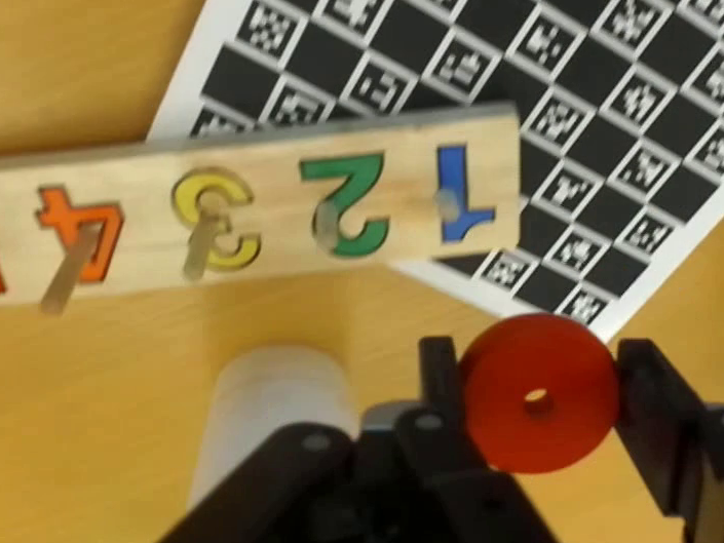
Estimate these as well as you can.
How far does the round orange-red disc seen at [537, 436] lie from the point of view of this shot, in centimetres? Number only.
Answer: 16.0
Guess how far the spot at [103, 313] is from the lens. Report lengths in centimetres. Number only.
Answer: 30.2
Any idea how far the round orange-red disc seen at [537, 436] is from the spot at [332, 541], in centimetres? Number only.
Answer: 6.2
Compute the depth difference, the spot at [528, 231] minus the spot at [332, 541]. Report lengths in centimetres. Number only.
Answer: 16.6
